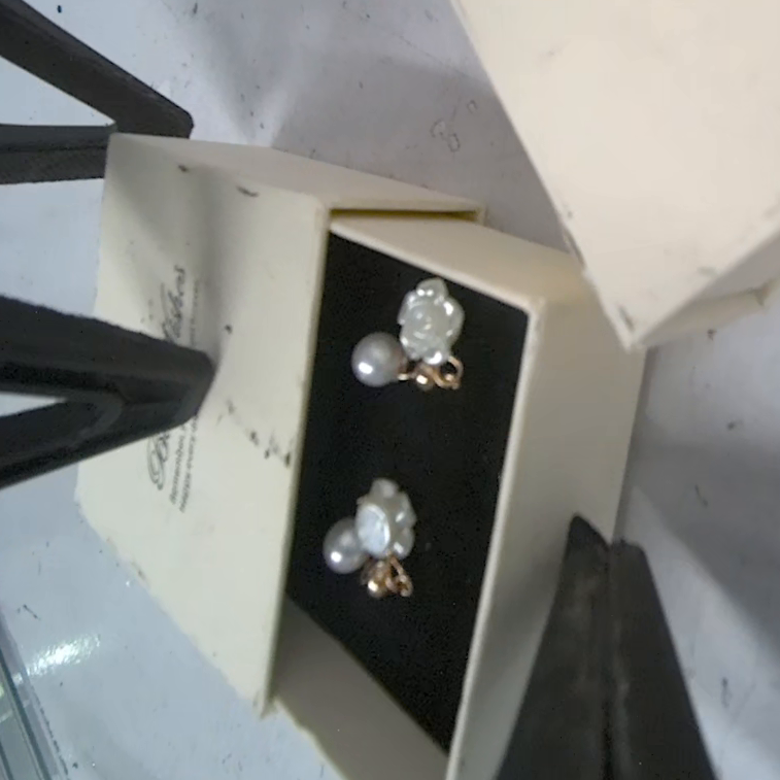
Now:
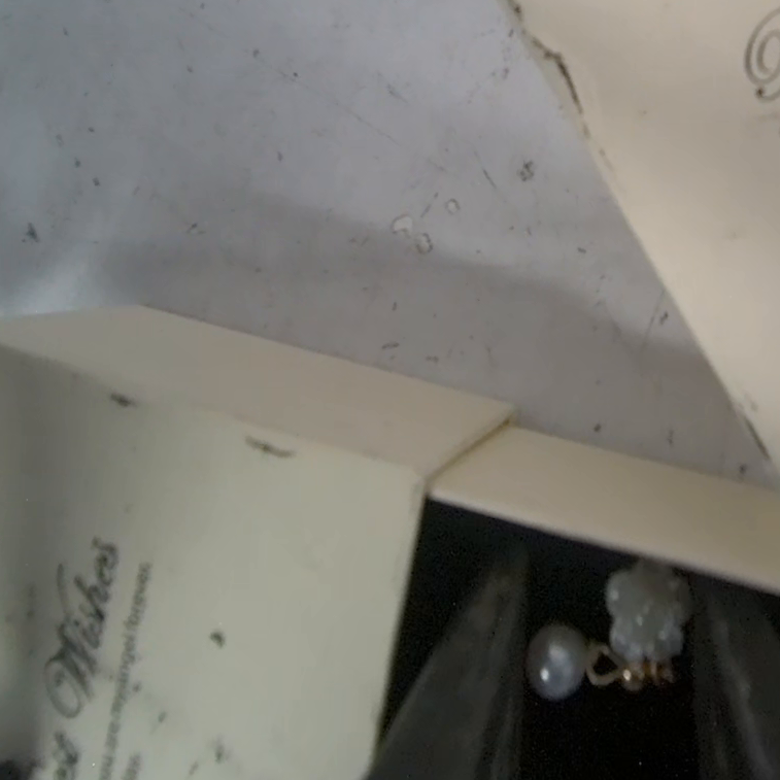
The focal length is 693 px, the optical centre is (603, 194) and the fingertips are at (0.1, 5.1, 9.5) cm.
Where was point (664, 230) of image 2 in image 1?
[502, 60]
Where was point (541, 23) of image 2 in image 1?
out of view
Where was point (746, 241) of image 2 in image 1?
[563, 57]
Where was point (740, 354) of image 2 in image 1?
[560, 167]
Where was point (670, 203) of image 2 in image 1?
[506, 34]
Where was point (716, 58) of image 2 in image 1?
out of view
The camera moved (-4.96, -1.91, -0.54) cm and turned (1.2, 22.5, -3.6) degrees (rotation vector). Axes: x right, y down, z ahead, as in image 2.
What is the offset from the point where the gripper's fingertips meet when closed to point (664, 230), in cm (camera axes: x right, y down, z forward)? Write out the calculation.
Match in image 1: (502, 60)
Lens distortion: small
Without the rotation = (502, 60) rotated by (-1.2, -22.5, 3.6) degrees = (202, 40)
Parallax in x = 202 - 664 = -462 px
Pixels from centre = 202 - 603 = -401 px
Depth = (focal length × move right - pixels from centre × move ahead) / parallax = (693 × (-4.96) - (-401) × (-0.54)) / (-462) = (-3437.28 - 216.54) / (-462) = -3653.82 / (-462) = 7.9 cm
Right of the camera = (x - centre x) × depth / focal length = (664 - 603) × 7.9 / 693 = 0.7 cm
Down from the camera = (y - centre y) × depth / focal length = (230 - 194) × 7.9 / 693 = 0.4 cm
Offset = (right, down, depth) - fingertips = (0.7, 0.4, 7.9) - (0.1, 5.1, 9.5) = (0.6, -4.7, -1.6) cm
Would closing now pinch that exact spot? no
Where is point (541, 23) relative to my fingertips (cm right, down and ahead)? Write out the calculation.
Match in image 1: out of view, so can't triangulate
Depth ≈ 8.4 cm
Right of the camera ≈ -0.7 cm
Down from the camera ≈ -1.9 cm
Offset = (right, down, depth) - fingertips = (-0.7, -1.9, 8.4) - (0.1, 5.1, 9.5) = (-0.8, -7.0, -1.1) cm
Would closing now pinch that exact spot? no
